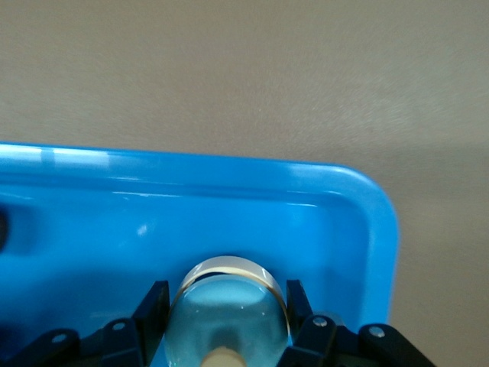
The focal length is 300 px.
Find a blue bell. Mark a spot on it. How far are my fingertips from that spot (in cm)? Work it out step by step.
Where the fingertips would meet: pixel (226, 292), depth ≈ 16.4 cm
Blue bell: pixel (228, 318), depth ≈ 12.6 cm
Ahead = object depth - fingertip depth = 12.6 - 16.4 = -3.8 cm
Right of the fingertips ≈ 0.3 cm
Down from the fingertips ≈ -0.3 cm
Total distance = √(ahead² + right² + down²) = √((-3.8)² + 0.3² + (-0.3)²) = 3.8 cm
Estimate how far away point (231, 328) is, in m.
0.125
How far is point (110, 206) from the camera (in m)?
0.165
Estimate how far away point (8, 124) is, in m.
0.160
